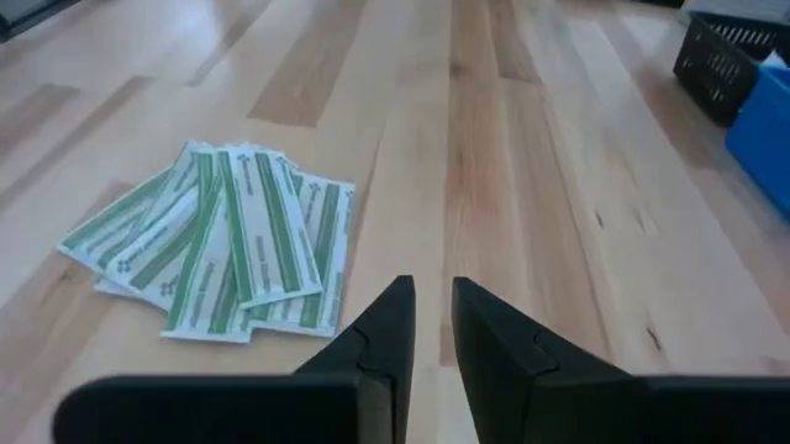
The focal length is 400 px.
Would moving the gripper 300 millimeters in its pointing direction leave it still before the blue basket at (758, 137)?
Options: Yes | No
No
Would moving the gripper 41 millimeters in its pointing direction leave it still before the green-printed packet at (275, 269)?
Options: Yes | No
Yes
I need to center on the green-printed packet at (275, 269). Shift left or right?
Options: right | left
left
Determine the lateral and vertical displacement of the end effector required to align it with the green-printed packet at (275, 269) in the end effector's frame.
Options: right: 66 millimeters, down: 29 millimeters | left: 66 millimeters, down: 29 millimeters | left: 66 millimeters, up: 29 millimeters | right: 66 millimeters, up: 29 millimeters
left: 66 millimeters, down: 29 millimeters
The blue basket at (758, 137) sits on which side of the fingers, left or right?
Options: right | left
right
